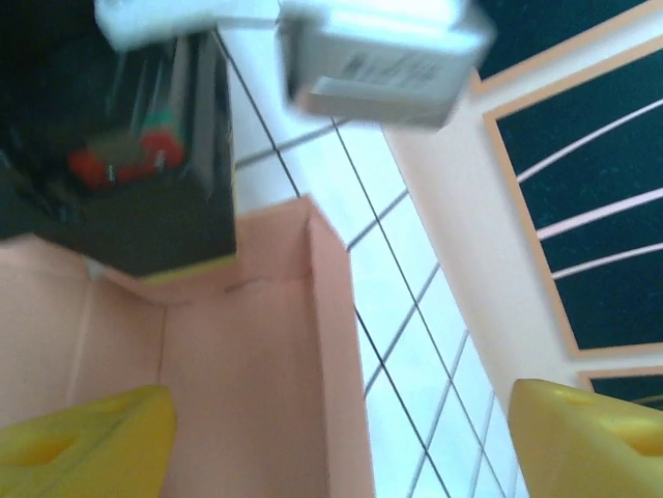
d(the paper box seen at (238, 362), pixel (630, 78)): 44 centimetres
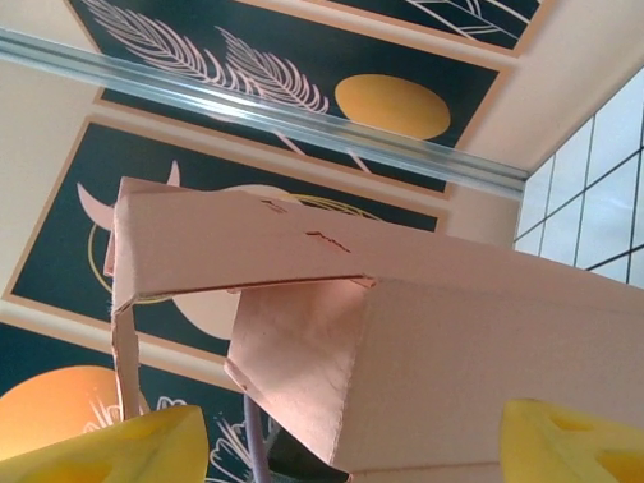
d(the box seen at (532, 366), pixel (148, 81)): 87 centimetres
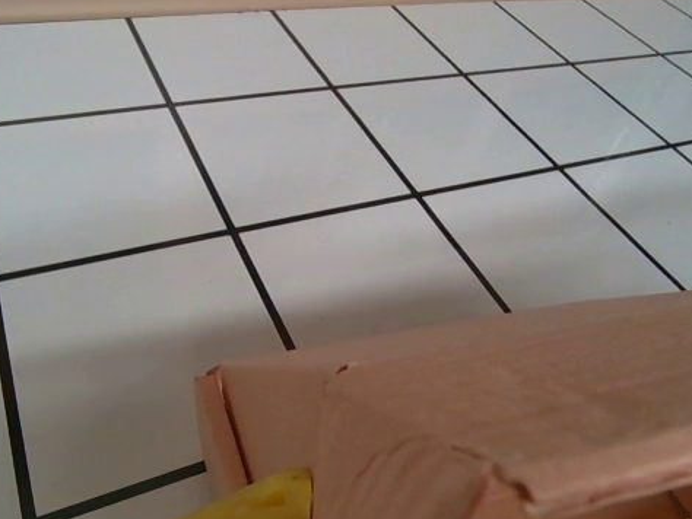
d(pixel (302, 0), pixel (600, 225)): 26 centimetres
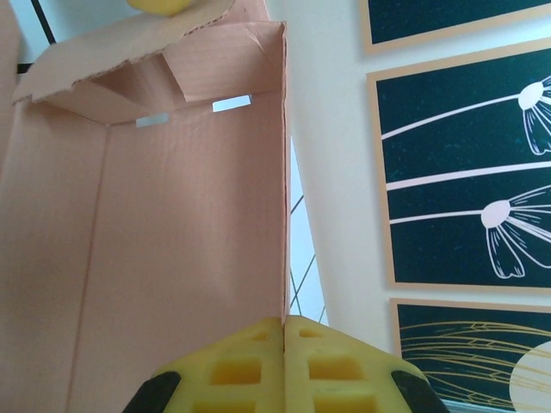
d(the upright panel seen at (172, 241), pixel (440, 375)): 61 centimetres
